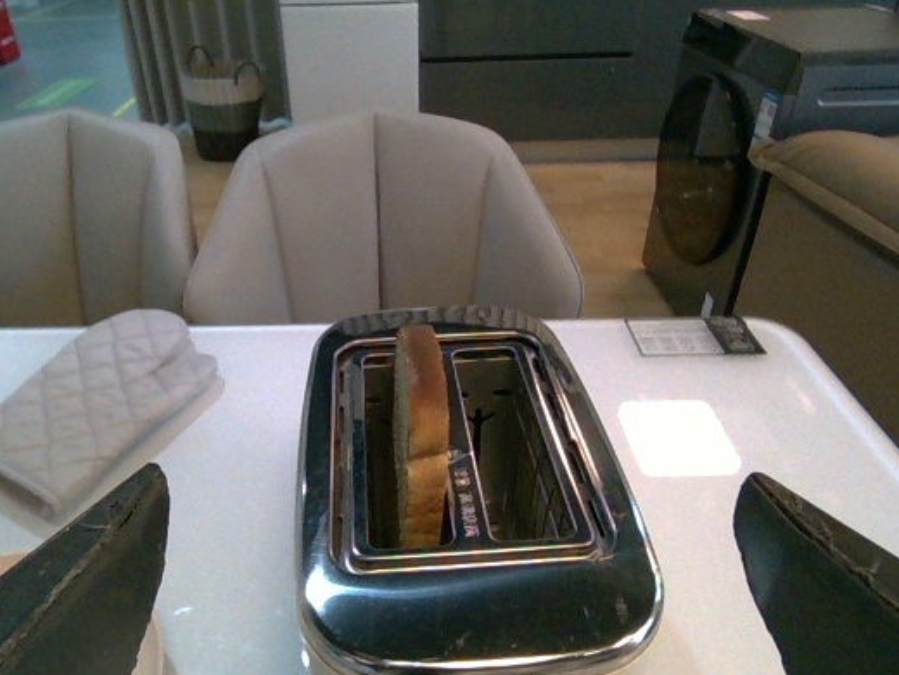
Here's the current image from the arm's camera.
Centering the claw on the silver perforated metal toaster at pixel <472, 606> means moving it 0.9 inches right and 6.3 inches down.
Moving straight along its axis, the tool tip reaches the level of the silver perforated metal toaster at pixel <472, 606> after 4.2 inches.
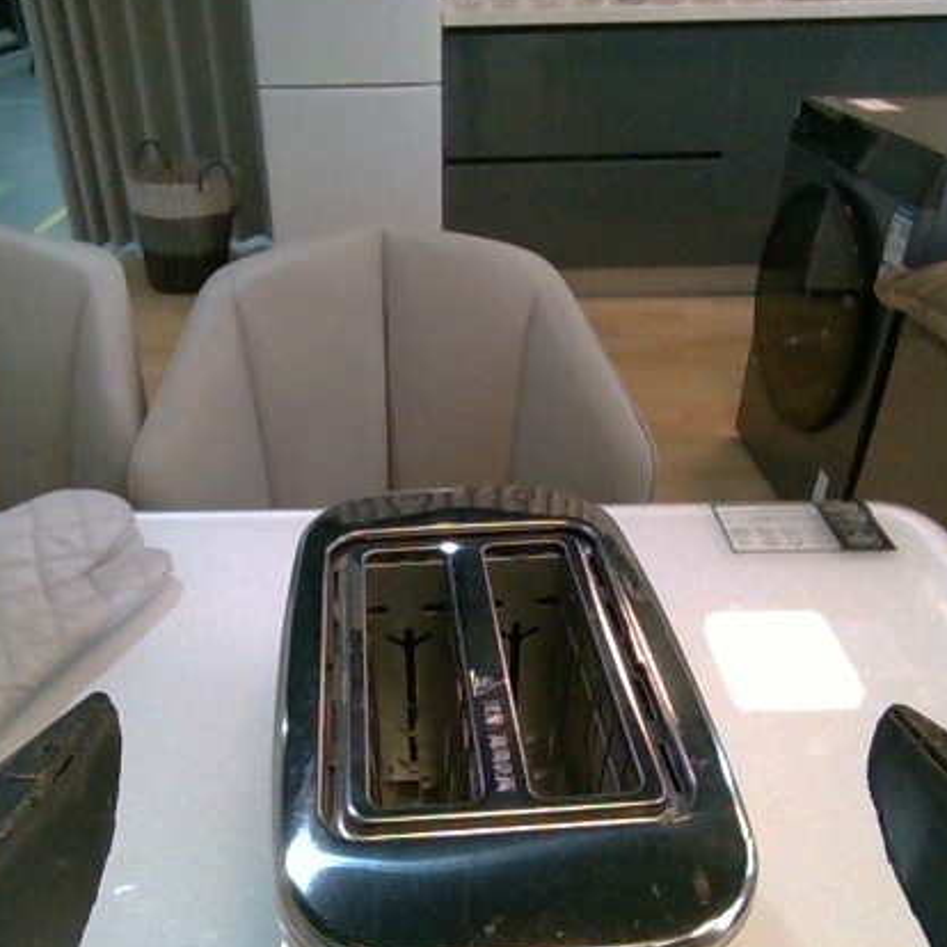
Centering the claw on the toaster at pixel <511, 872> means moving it 0.8 inches right and 6.3 inches down.
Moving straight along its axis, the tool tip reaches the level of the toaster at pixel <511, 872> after 4.4 inches.
